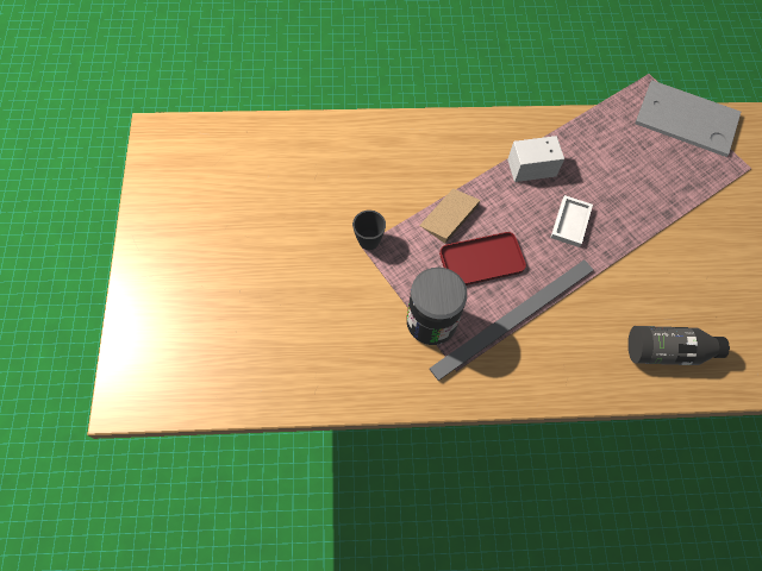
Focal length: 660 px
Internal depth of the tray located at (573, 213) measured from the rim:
0.8 centimetres
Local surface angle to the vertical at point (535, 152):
90 deg
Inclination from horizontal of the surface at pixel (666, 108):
1 deg
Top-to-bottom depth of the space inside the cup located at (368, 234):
4.3 centimetres
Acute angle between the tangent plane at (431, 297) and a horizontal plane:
0 deg
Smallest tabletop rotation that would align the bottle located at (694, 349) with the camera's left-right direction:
2 deg
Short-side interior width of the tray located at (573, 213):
3.7 centimetres
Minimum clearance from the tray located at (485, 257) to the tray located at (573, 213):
5.5 centimetres
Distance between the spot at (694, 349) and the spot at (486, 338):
28.1 centimetres
